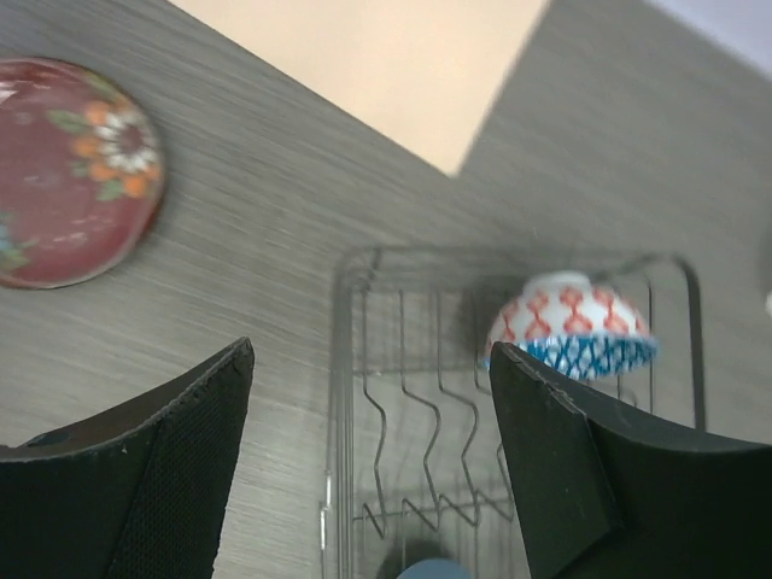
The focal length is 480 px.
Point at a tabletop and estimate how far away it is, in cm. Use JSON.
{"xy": [241, 241], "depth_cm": 36.0}
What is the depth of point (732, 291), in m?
0.46
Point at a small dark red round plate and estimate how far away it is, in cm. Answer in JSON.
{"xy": [65, 169], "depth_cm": 32.7}
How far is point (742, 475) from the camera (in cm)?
4.9
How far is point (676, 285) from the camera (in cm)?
44.7
